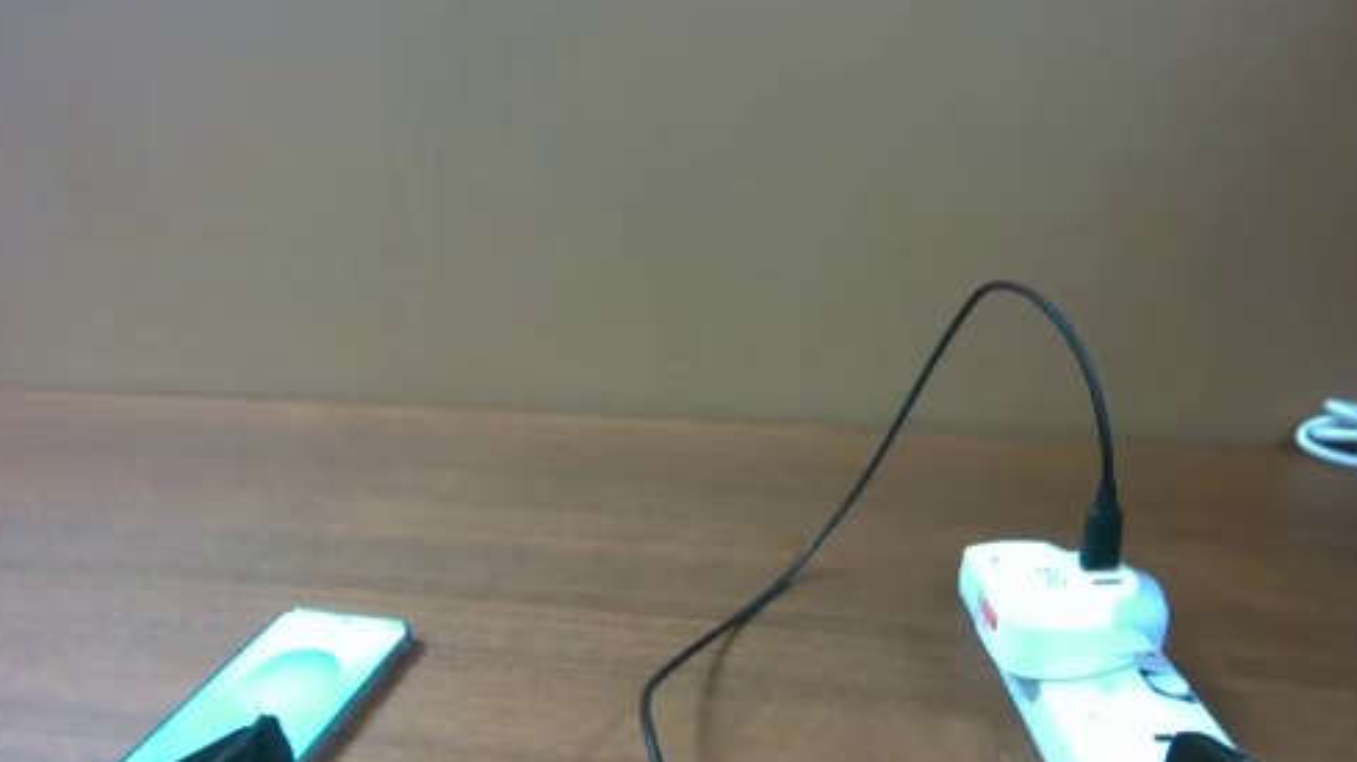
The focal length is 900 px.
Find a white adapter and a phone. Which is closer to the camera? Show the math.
White adapter: at (1070, 622), depth ≈ 34.4 cm
Phone: at (306, 671), depth ≈ 38.3 cm
Depths: 34.4 < 38.3
Closer to the camera: white adapter
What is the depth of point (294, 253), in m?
0.641
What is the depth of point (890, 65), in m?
0.546
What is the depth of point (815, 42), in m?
0.545
